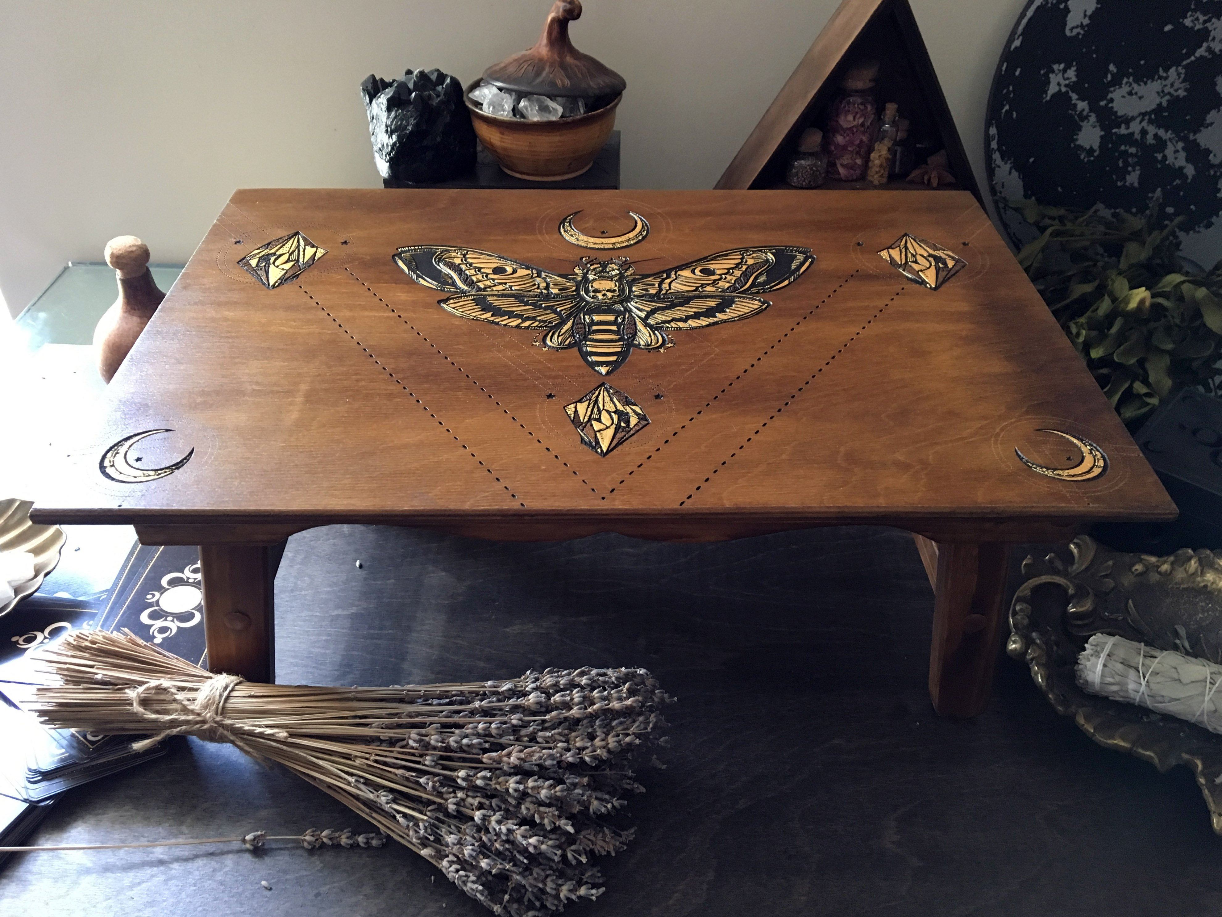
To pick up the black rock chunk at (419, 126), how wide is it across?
Around 78 mm.
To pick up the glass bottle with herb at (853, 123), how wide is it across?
Around 36 mm.
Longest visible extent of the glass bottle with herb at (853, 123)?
Around 85 mm.
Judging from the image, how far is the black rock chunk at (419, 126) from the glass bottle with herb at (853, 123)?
Around 307 mm.
